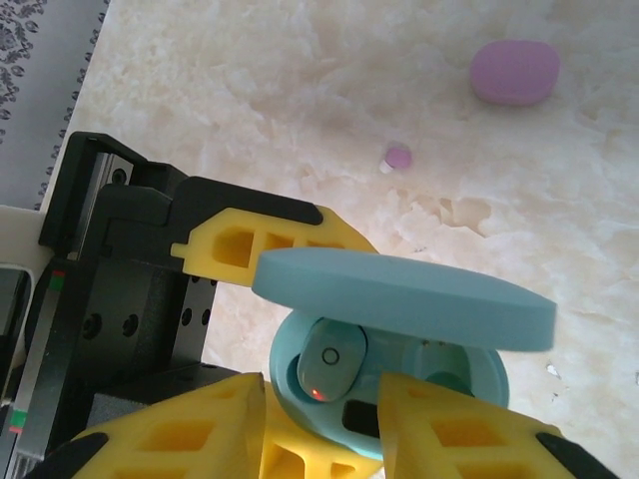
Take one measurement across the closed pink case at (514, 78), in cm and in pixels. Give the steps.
Physical span ≈ 4.5 cm
Edge pixels: (514, 40), (514, 105)
Span in the image = 105 - 40 = 65 px
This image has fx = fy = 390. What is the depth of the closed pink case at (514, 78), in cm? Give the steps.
Depth = focal length · physical span / span in the image = 390 · 4.5 / 65 = 27.0 cm
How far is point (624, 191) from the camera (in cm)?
26.7
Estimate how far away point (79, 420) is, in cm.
10.1
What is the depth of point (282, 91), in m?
0.388
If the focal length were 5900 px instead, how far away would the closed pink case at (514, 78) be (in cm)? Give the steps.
Depth = focal length · physical span / span in the image = 5900 · 4.5 / 65 = 408.5 cm
